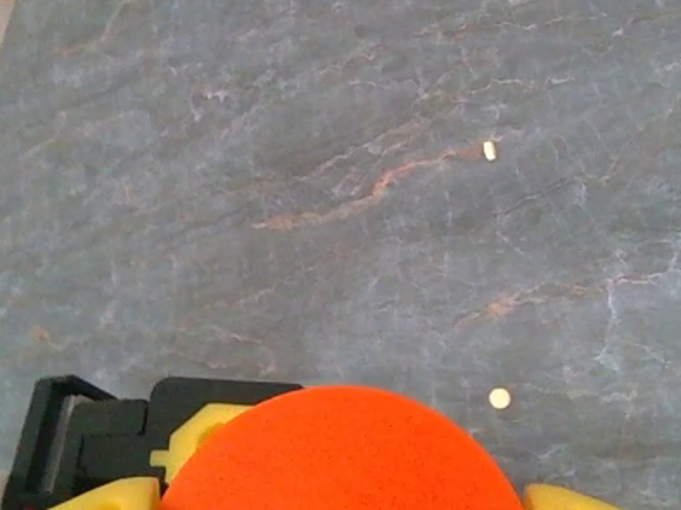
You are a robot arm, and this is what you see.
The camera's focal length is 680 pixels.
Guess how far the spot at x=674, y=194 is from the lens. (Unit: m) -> I'd estimate 0.360 m.
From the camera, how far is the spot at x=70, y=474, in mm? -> Its depth is about 157 mm.
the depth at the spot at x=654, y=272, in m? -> Roughly 0.356 m.
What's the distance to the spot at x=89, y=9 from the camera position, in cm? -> Maybe 62.9 cm.
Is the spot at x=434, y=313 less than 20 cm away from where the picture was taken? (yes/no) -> No.
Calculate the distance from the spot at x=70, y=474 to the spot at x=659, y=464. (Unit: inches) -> Somewhere around 11.4 in.
